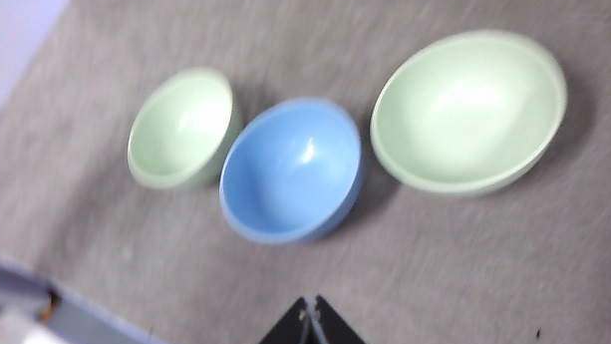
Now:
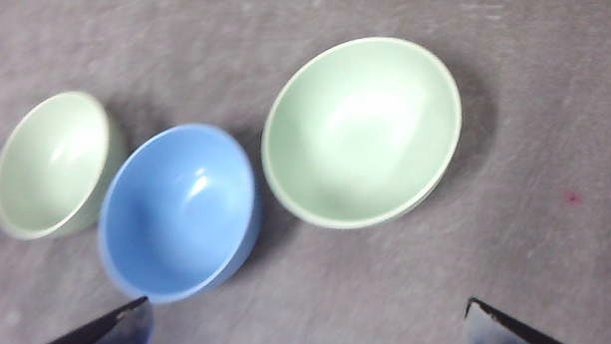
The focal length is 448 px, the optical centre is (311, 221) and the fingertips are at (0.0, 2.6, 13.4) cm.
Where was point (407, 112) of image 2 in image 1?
[507, 103]
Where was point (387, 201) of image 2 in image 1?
[484, 175]
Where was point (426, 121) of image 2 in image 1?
[526, 111]
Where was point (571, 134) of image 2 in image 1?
out of view
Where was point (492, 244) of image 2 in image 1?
[585, 225]
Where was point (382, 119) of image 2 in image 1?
[482, 108]
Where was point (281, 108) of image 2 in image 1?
[390, 90]
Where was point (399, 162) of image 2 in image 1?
[497, 145]
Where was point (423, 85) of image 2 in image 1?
[525, 79]
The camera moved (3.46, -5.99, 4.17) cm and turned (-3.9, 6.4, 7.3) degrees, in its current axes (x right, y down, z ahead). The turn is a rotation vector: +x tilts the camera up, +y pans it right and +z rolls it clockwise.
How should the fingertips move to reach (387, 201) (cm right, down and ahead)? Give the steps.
In image 1: (484, 175)
Lens distortion: small
Without the rotation = (484, 175) rotated by (3.9, -6.4, -7.3) degrees = (421, 128)
Disparity in y = 128 - 201 = -73 px
Pixels from centre = 128 - 221 = -93 px
Depth = (focal length · move down - pixels from centre · move ahead) / disparity = (448 · (-5.99) - (-93) · 4.17) / (-73) = (-2683.52 - (-387.81)) / (-73) = -2295.71 / (-73) = 31.4 cm
Right of the camera = (x - centre x) · depth / focal length = (387 - 311) · 31.4 / 448 = 5.3 cm
Down from the camera = (y - centre y) · depth / focal length = (201 - 221) · 31.4 / 448 = -1.4 cm
From the fingertips = (right, down, depth) - fingertips = (5.3, -1.4, 31.4) - (0.0, 2.6, 13.4) = (5.3, -4.0, 18.0) cm
Would the fingertips close on that exact spot? no
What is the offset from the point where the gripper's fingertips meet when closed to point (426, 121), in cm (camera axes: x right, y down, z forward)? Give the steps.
In image 1: (526, 111)
Lens distortion: small
Without the rotation = (526, 111) rotated by (3.9, -6.4, -7.3) degrees = (454, 61)
Disparity in y = 61 - 121 = -60 px
Pixels from centre = 61 - 221 = -160 px
Depth = (focal length · move down - pixels from centre · move ahead) / disparity = (448 · (-5.99) - (-160) · 4.17) / (-60) = (-2683.52 - (-667.2)) / (-60) = -2016.32 / (-60) = 33.6 cm
Right of the camera = (x - centre x) · depth / focal length = (426 - 311) · 33.6 / 448 = 8.6 cm
Down from the camera = (y - centre y) · depth / focal length = (121 - 221) · 33.6 / 448 = -7.5 cm
From the fingertips = (right, down, depth) - fingertips = (8.6, -7.5, 33.6) - (0.0, 2.6, 13.4) = (8.6, -10.1, 20.2) cm
Would the fingertips close on that exact spot? no
